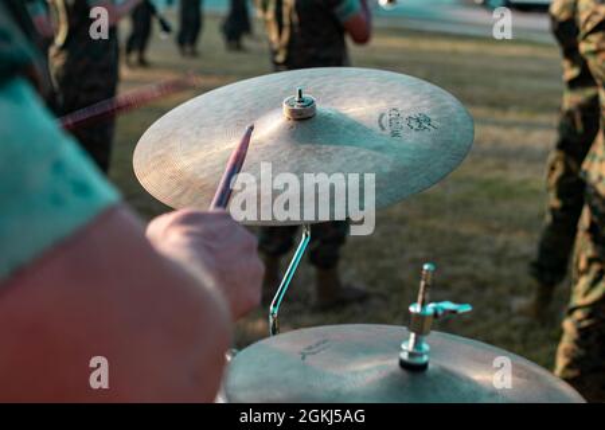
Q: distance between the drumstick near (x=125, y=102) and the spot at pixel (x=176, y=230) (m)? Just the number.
0.34

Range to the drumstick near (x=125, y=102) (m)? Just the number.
1.70

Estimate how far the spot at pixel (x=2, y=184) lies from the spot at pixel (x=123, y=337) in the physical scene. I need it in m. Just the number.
0.19

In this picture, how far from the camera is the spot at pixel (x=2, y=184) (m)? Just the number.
1.17

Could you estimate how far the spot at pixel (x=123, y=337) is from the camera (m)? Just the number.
1.22

